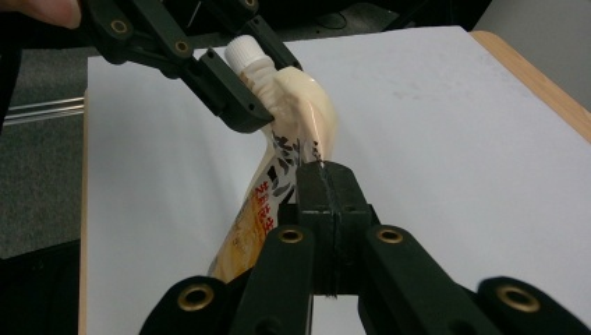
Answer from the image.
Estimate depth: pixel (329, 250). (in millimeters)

Estimated at 80 millimeters.

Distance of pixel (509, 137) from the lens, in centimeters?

I'd estimate 32.7 centimeters.

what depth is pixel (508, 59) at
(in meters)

Estimated at 0.449 meters.

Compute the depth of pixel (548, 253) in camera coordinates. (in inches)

9.9 inches, roughly.

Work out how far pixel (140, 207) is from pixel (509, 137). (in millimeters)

I get 371 millimeters.

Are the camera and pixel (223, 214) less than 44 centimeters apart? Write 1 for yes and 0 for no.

1

